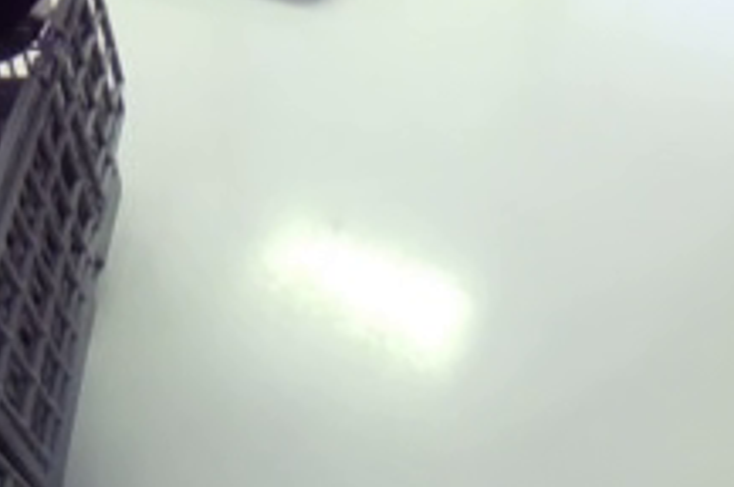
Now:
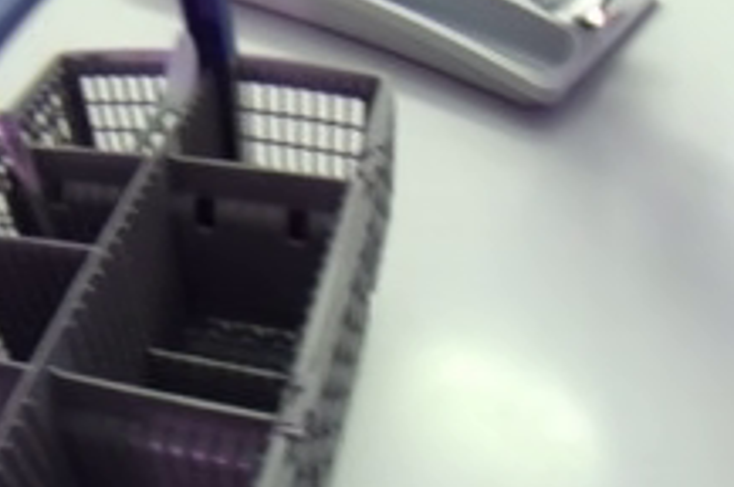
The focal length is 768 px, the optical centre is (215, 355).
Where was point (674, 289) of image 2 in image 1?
[483, 147]
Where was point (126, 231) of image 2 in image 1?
out of view
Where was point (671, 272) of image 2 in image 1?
[478, 128]
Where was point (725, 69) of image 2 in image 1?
out of view
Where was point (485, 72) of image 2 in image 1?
out of view
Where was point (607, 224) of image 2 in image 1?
[399, 84]
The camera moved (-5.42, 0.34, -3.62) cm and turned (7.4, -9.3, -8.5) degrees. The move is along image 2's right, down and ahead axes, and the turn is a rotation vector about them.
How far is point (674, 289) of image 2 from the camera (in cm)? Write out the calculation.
In image 1: (483, 147)
Lens distortion: too large to triangulate
Depth by eye ≈ 35.1 cm
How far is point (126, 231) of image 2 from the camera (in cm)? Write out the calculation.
In image 1: out of view, so can't triangulate
Depth by eye ≈ 25.2 cm
